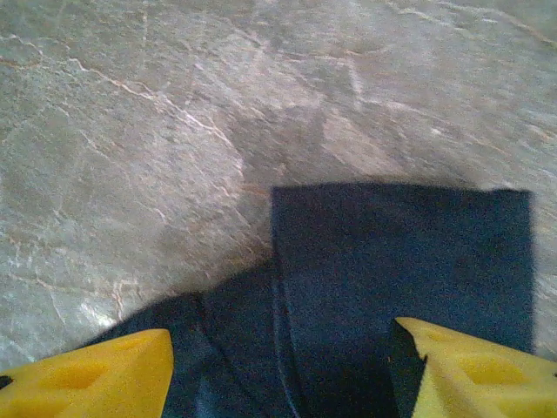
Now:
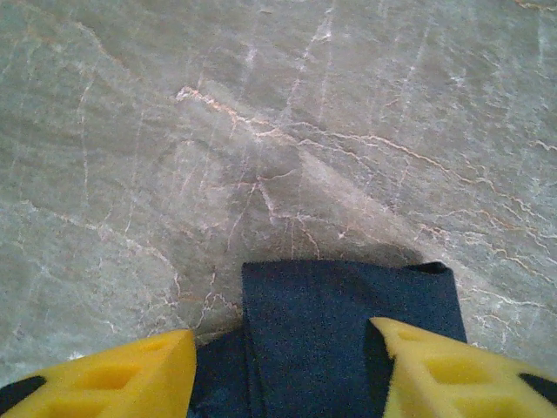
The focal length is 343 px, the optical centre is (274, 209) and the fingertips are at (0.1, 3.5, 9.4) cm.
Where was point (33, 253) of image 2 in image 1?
[80, 123]
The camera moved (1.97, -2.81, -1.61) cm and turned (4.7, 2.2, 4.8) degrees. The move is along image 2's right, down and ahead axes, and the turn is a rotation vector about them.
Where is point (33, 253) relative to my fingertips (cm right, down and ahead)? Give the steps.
Same point in image 1: (80, 123)
Lens distortion: small
Corrected for the turn = (80, 123) rotated by (-4.7, -2.2, -4.8) degrees = (60, 168)
Shift in y = 168 - 253 = -85 px
Pixels from centre = 168 - 209 = -41 px
Depth = (focal length × move down - pixels from centre × move ahead) / shift = (343 × (-2.81) - (-41) × (-1.61)) / (-85) = (-963.83 - 66.01) / (-85) = -1029.84 / (-85) = 12.1 cm
Right of the camera = (x - centre x) × depth / focal length = (33 - 274) × 12.1 / 343 = -8.5 cm
Down from the camera = (y - centre y) × depth / focal length = (253 - 209) × 12.1 / 343 = 1.6 cm
Offset = (right, down, depth) - fingertips = (-8.5, 1.6, 12.1) - (0.1, 3.5, 9.4) = (-8.6, -1.9, 2.7) cm
Between the fingers? no
